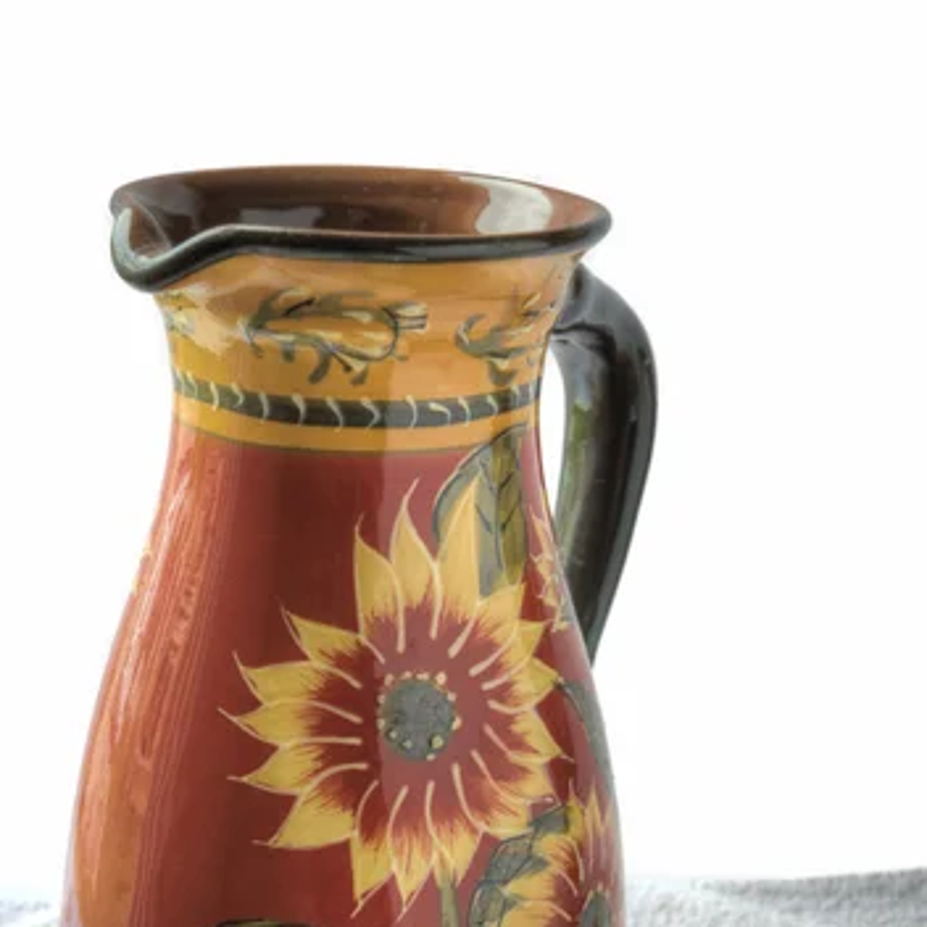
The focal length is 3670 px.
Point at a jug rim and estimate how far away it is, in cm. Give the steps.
Position in the image: (338, 219)
Opposite edges: (117, 219), (607, 214)
Apparent size = sqrt((607 - 117)^2 + (219 - 214)^2) = 490 px
Physical size: about 11.3 cm
Distance from the camera = focal length * physical size / apparent size = 3670 * 11.3 / 490 = 84.6 cm
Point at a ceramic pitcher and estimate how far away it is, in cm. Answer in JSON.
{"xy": [346, 635], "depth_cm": 79.8}
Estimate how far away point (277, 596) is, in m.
0.799
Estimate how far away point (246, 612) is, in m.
0.803
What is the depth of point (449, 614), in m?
0.804
